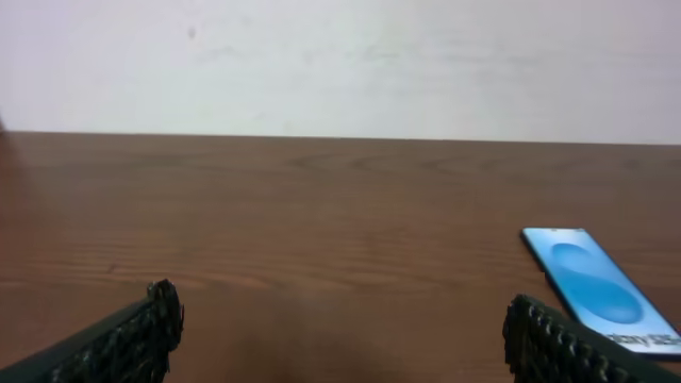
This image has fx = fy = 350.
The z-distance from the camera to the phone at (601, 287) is 0.316 meters.
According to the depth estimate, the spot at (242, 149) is 0.574 meters from the camera.
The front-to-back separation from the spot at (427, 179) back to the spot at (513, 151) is 0.096 meters.
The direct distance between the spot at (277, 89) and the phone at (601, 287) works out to 0.514 meters.
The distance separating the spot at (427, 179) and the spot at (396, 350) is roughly 0.288 meters.
